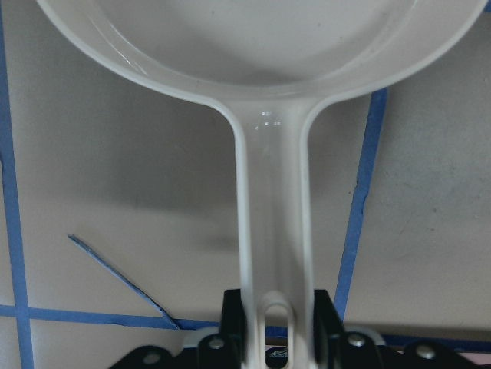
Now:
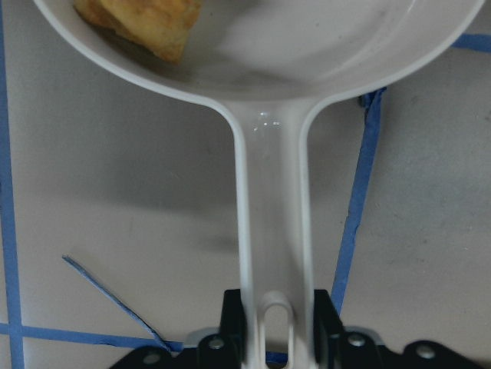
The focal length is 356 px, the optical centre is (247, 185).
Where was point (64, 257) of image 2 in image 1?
[69, 235]
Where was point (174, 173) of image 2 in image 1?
[179, 146]
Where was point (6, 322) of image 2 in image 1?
[12, 304]
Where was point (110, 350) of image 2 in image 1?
[118, 330]
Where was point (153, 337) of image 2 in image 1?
[161, 315]
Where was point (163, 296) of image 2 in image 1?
[171, 273]
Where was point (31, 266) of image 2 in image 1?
[36, 246]
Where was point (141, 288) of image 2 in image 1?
[148, 266]
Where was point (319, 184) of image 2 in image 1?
[327, 154]
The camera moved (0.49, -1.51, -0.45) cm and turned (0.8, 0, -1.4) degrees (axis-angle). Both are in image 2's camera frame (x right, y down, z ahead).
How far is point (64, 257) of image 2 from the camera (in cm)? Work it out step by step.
In image 1: (69, 235)
Lens distortion: small
Without the rotation = (69, 235) rotated by (-0.8, 0, 1.4) degrees = (67, 236)
Disparity in y = 236 - 257 = -21 px
Pixels from centre = 236 - 185 = 51 px
Depth = (focal length · move down - pixels from centre · move ahead) / disparity = (356 · (-1.51) - 51 · (-0.45)) / (-21) = (-537.56 - (-22.95)) / (-21) = -514.61 / (-21) = 24.5 cm
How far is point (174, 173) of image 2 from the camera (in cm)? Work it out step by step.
In image 1: (179, 146)
Lens distortion: small
Without the rotation = (179, 146) rotated by (-0.8, 0, 1.4) degrees = (180, 149)
Disparity in y = 149 - 173 = -24 px
Pixels from centre = 149 - 185 = -36 px
Depth = (focal length · move down - pixels from centre · move ahead) / disparity = (356 · (-1.51) - (-36) · (-0.45)) / (-24) = (-537.56 - 16.2) / (-24) = -553.76 / (-24) = 23.1 cm
